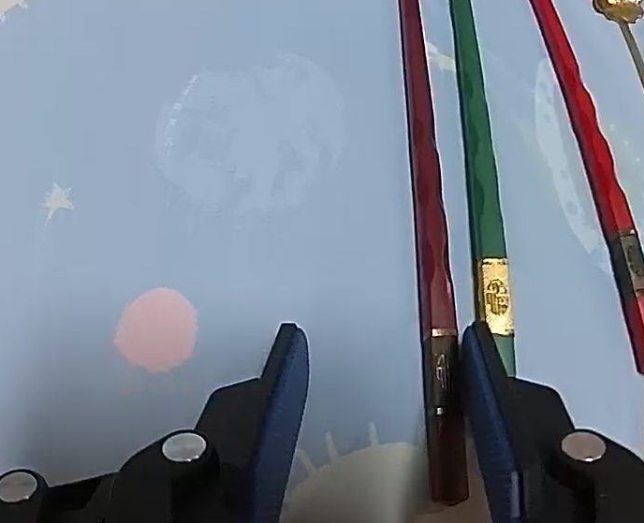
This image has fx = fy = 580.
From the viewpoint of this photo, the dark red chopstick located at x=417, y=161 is 0.150m away.
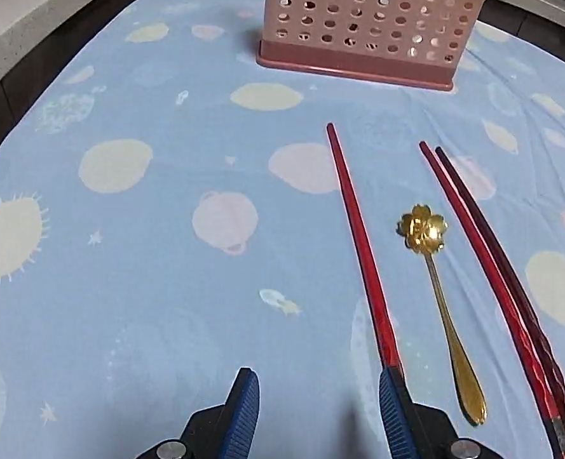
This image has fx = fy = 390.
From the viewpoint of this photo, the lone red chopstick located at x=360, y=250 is 0.197m away.
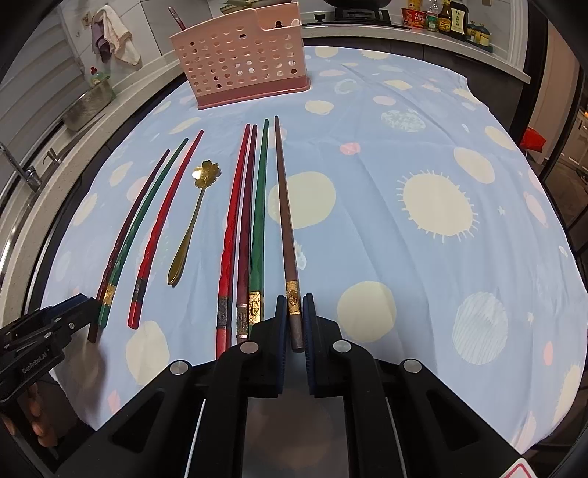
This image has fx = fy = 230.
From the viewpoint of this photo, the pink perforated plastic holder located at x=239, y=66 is 0.236m away.
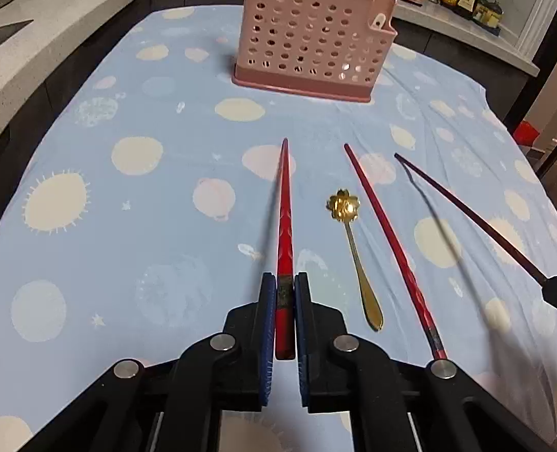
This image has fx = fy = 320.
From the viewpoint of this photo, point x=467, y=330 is 0.214m away.
